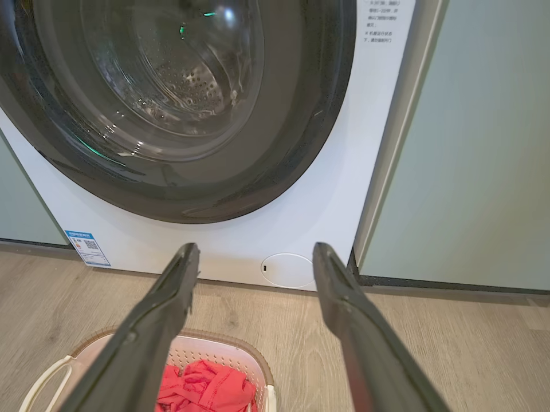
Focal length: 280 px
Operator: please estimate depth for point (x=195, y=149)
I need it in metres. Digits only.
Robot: 0.415
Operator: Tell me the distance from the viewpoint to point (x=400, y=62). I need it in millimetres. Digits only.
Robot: 327
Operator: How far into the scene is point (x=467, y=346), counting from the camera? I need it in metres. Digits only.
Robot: 0.562
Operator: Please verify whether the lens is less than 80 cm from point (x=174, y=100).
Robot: yes
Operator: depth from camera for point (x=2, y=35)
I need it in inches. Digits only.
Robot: 12.3
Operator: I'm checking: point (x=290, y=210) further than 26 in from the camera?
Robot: no
